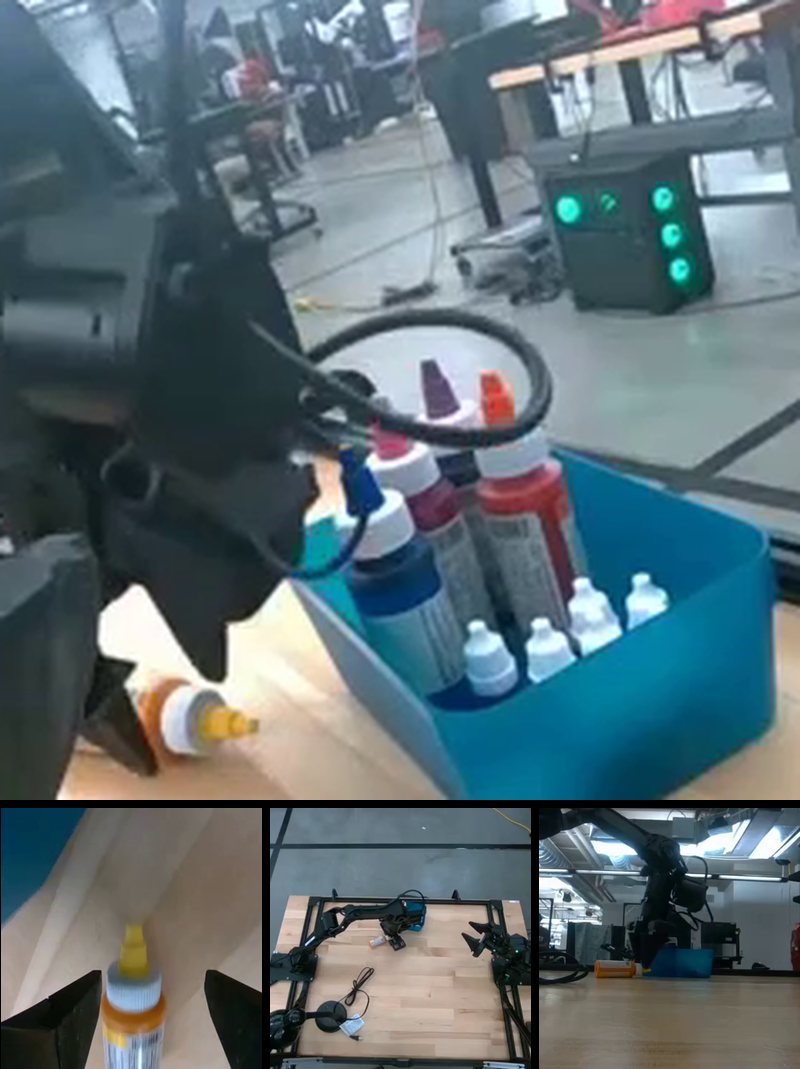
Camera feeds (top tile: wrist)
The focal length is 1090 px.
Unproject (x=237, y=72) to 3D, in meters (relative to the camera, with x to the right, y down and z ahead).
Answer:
(-0.640, -1.282, 4.319)

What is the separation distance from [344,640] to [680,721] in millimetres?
129

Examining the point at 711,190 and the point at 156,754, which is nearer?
the point at 156,754

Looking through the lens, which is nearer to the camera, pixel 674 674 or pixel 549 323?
pixel 674 674

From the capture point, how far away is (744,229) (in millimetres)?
3837

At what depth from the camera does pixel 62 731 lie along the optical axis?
97 millimetres

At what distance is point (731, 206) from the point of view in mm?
3901

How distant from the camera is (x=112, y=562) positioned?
36.4 centimetres

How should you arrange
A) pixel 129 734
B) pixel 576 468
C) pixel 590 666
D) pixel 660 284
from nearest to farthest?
pixel 590 666 → pixel 129 734 → pixel 576 468 → pixel 660 284

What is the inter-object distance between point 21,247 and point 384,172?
4.451 metres

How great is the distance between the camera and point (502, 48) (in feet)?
12.048

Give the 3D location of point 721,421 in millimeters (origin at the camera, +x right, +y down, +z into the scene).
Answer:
(720, 51, 2464)

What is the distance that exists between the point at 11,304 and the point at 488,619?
0.659 feet

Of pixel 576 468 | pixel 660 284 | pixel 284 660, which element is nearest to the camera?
pixel 576 468

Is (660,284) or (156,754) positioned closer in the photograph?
(156,754)

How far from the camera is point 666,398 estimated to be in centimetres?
268.9

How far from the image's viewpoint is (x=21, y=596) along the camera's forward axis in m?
0.089

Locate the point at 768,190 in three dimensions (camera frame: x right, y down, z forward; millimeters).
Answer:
(1196, -680, 3591)

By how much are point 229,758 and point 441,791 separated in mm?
111

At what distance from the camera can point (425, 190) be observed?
14.915 ft

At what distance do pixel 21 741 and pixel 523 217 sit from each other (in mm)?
4060

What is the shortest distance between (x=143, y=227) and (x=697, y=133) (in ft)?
10.173

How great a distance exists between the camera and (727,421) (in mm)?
2451
